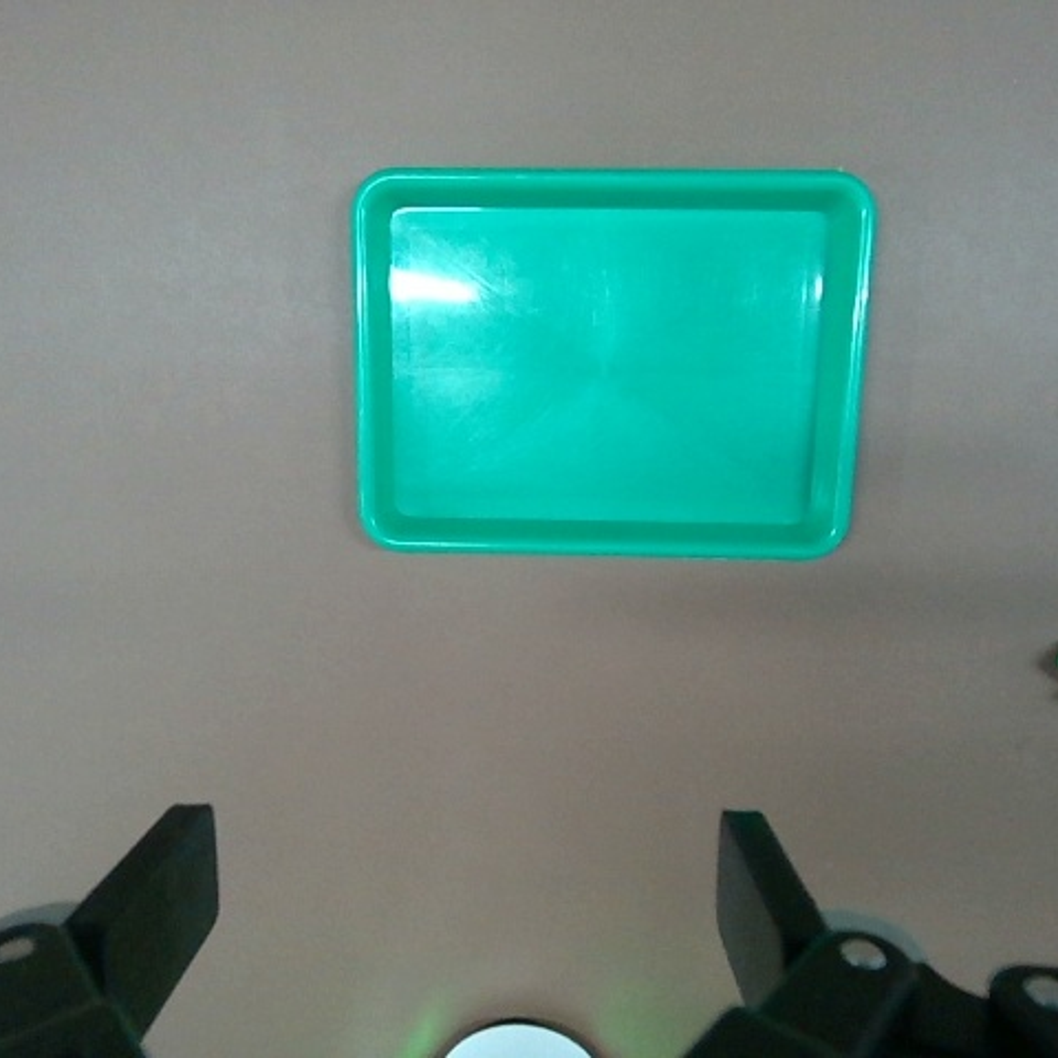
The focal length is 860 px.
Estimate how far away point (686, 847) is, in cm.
66.4
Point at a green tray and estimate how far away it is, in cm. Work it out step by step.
Position in the image: (611, 362)
Endpoints: (358, 363), (860, 363)
Apparent size = 860 - 358 = 502 px
Physical size ~ 33.4 cm
Distance = focal length * physical size / apparent size = 860 * 33.4 / 502 = 57.2 cm
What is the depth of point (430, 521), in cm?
61.3
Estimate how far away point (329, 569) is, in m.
0.627
